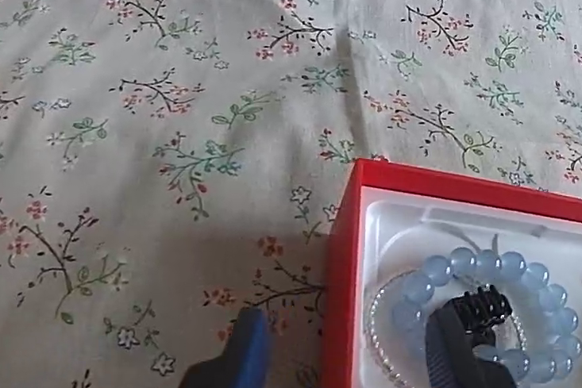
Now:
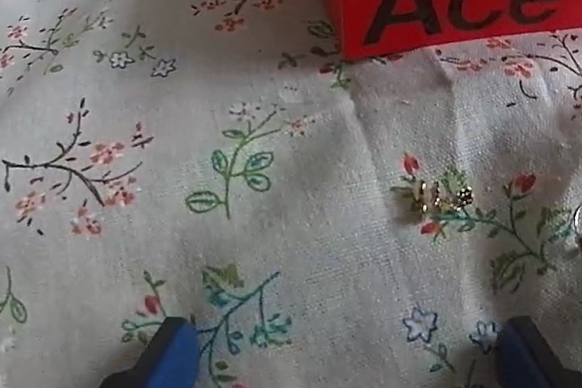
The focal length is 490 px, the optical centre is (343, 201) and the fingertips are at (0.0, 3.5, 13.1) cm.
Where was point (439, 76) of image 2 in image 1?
out of view
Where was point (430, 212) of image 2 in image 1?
out of view
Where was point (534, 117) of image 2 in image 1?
out of view
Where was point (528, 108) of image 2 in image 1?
out of view
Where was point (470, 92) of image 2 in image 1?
out of view
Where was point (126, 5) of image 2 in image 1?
[143, 266]
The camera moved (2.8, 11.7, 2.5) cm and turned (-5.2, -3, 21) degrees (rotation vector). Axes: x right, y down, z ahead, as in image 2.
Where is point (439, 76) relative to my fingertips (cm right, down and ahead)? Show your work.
Match in image 1: out of view, so can't triangulate
Estimated depth ≈ 14.8 cm
Right of the camera ≈ 3.0 cm
Down from the camera ≈ -3.9 cm
Offset = (right, down, depth) − fingertips = (3.0, -3.9, 14.8) − (0.0, 3.5, 13.1) = (3.0, -7.4, 1.7) cm
Would closing now pinch that exact spot? no
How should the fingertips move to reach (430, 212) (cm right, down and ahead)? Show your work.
Match in image 1: out of view, so can't triangulate
Estimated depth ≈ 12.9 cm
Right of the camera = (x − centre x) × depth / focal length = (430 − 343) × 12.9 / 490 = 2.3 cm
Down from the camera = (y − centre y) × depth / focal length = (212 − 201) × 12.9 / 490 = 0.3 cm
Offset = (right, down, depth) − fingertips = (2.3, 0.3, 12.9) − (0.0, 3.5, 13.1) = (2.3, -3.2, -0.2) cm
Would closing now pinch that exact spot? no
